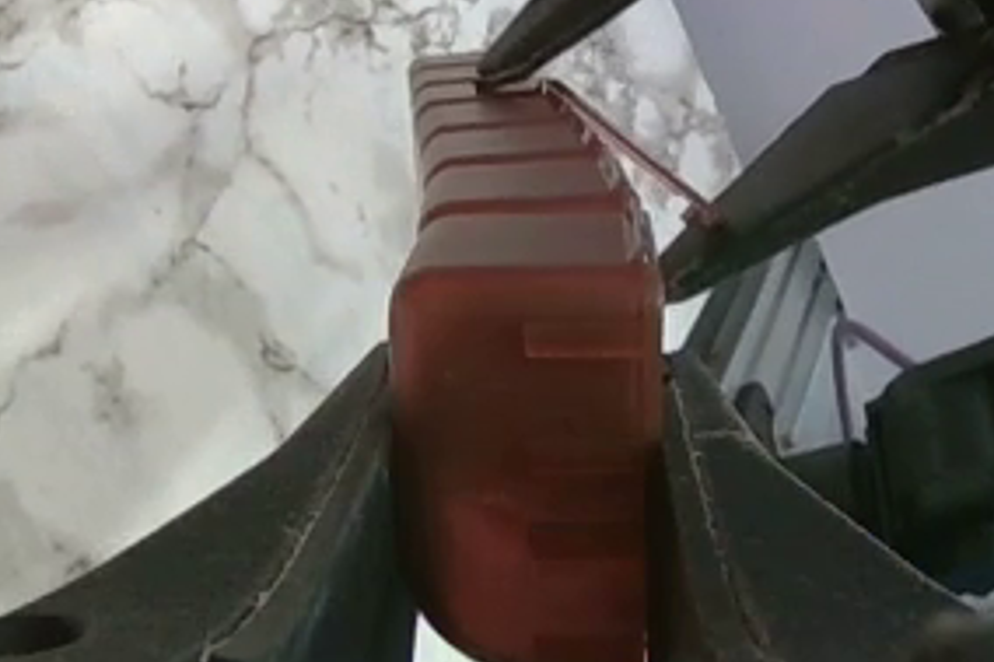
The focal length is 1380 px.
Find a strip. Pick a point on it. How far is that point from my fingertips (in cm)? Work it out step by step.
Where the fingertips would meet: at (538, 385), depth ≈ 14.9 cm
Strip: at (523, 509), depth ≈ 11.6 cm
Ahead = object depth - fingertip depth = 11.6 - 14.9 = -3.3 cm
Right of the fingertips ≈ 0.0 cm
Down from the fingertips ≈ 0.6 cm
Distance = √(ahead² + right² + down²) = √((-3.3)² + 0.0² + 0.6²) = 3.4 cm
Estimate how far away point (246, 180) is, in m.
0.364
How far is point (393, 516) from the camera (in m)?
0.116
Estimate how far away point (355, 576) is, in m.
0.097
